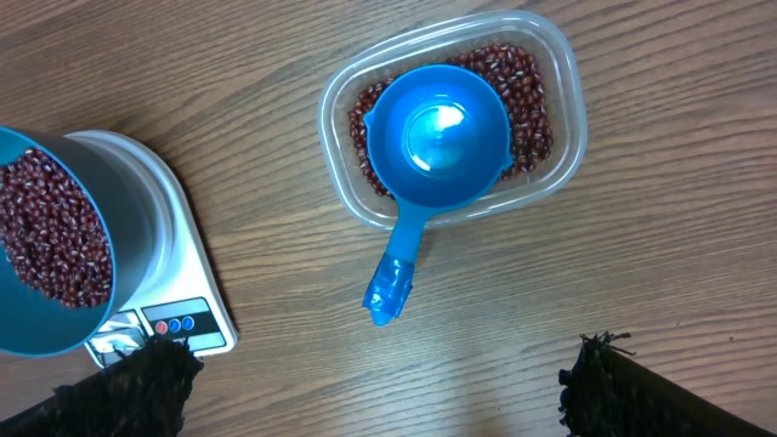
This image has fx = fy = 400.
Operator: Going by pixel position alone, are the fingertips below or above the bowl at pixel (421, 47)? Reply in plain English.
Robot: The fingertips appear below the bowl at pixel (421, 47) in the image.
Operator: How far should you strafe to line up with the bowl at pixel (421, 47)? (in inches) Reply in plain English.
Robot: The side-to-side move that centers the gripper on the bowl at pixel (421, 47) is 0.8 inches to the right.
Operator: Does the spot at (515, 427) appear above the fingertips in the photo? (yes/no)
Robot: No.
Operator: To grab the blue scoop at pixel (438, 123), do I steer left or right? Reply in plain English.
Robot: Relative to the gripper, the blue scoop at pixel (438, 123) is on the right.
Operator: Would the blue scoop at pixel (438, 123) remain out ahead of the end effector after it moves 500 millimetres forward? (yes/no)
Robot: No.
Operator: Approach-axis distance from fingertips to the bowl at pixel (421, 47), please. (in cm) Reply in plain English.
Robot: To be level with the bowl at pixel (421, 47), the gripper must still advance 18.6 centimetres.
